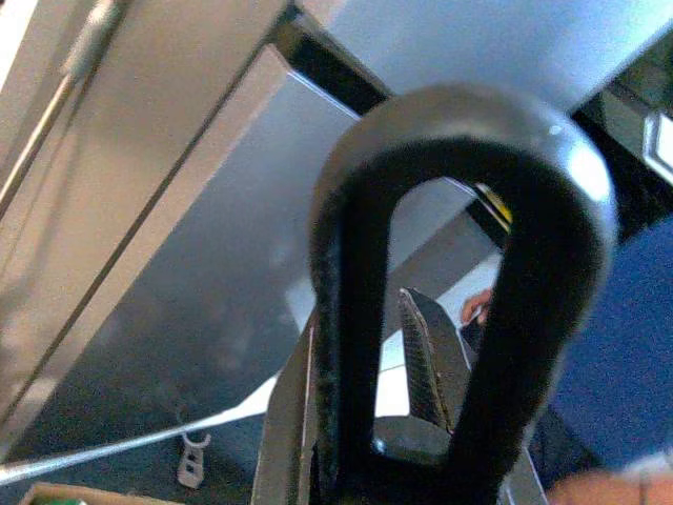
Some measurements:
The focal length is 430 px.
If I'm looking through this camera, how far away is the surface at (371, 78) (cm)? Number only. 42.4
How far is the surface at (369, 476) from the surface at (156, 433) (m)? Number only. 1.003
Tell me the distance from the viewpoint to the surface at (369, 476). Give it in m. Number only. 0.063
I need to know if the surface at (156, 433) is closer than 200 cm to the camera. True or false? True.
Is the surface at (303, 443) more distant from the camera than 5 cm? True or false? True.
